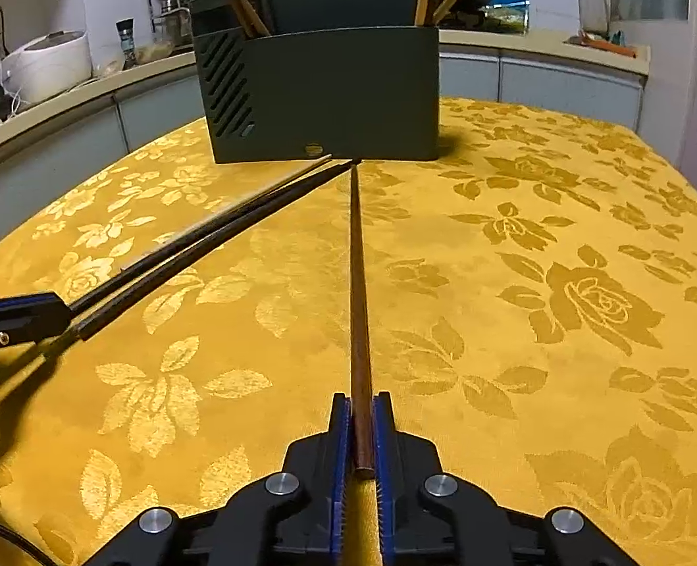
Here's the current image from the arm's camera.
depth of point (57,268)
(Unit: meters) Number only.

0.236

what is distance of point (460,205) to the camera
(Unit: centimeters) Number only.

25.4

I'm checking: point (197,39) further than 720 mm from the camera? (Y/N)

N

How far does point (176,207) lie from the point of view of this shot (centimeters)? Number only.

29.1

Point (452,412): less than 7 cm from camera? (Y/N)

N

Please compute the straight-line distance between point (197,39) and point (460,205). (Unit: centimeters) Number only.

26.8

